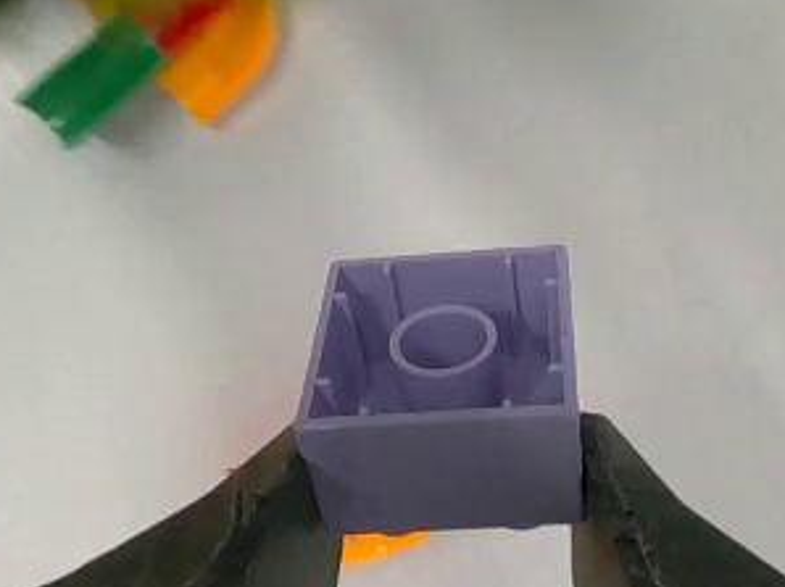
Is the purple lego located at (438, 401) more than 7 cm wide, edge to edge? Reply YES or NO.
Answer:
NO
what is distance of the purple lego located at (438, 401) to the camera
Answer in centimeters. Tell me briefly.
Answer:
The range from the camera to the purple lego located at (438, 401) is 12.0 cm.
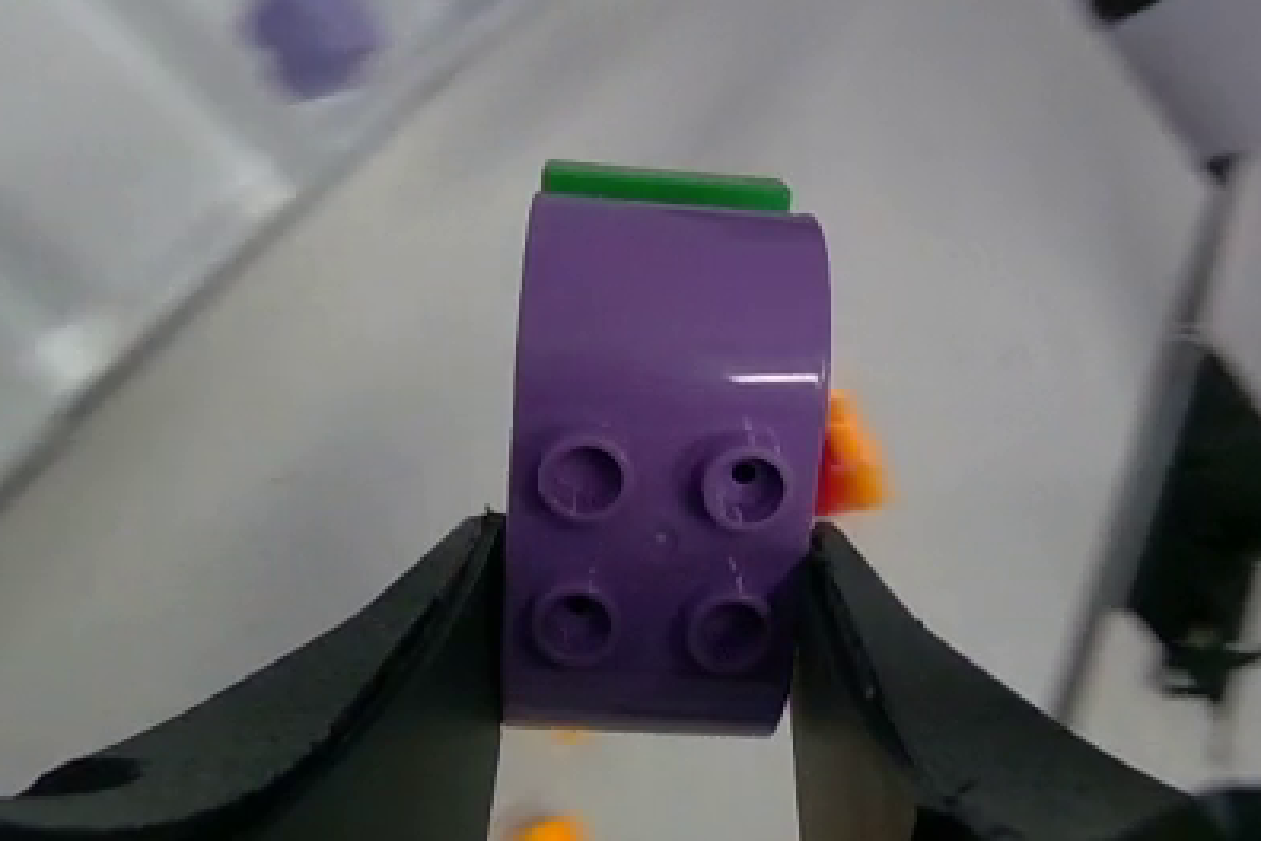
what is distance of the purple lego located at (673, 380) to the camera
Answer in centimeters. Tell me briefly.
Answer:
The range from the camera to the purple lego located at (673, 380) is 12.3 cm.
